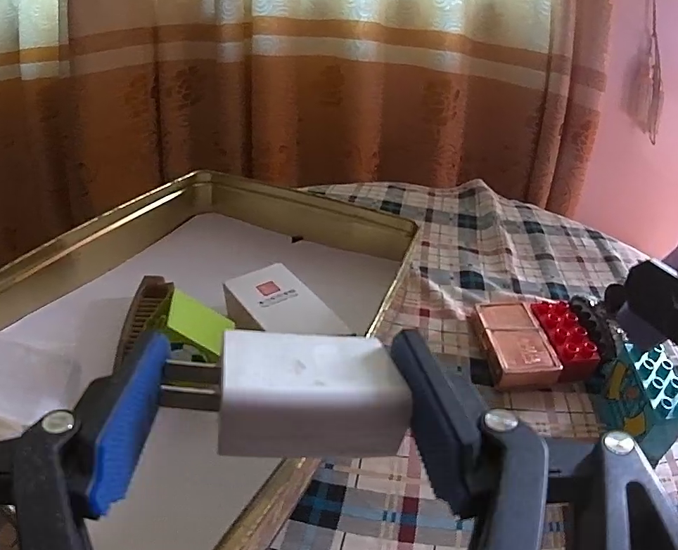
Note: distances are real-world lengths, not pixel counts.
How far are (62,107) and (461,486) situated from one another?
797 mm

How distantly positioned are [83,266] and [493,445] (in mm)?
270

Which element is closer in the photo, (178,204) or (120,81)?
(178,204)

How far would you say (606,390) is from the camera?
0.756 ft

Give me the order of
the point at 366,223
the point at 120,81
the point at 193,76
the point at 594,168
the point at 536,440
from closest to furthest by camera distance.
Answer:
the point at 536,440 < the point at 366,223 < the point at 120,81 < the point at 193,76 < the point at 594,168

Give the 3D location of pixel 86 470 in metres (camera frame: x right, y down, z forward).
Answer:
(-0.044, 0.038, 0.064)

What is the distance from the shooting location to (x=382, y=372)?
0.11 meters

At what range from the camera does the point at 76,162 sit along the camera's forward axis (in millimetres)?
621

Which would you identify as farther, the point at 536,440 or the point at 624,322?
the point at 624,322

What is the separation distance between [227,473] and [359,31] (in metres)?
0.63

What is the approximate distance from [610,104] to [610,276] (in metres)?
0.61

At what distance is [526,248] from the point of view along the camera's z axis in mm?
394

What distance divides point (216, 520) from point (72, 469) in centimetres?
10.7

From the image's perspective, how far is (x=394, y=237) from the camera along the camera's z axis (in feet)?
1.03

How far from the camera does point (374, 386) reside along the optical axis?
0.332 ft

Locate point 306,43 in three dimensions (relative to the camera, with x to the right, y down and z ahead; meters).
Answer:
(-0.044, -0.376, 0.629)

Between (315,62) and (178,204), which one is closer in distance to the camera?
(178,204)

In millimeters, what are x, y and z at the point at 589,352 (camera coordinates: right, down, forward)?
(161, 53, 239)

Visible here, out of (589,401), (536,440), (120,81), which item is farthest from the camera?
(120,81)

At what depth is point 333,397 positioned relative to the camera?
3.77 inches

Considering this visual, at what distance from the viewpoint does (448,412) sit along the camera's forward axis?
0.278 ft

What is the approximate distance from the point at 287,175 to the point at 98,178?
0.33 m

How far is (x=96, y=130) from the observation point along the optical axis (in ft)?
1.95
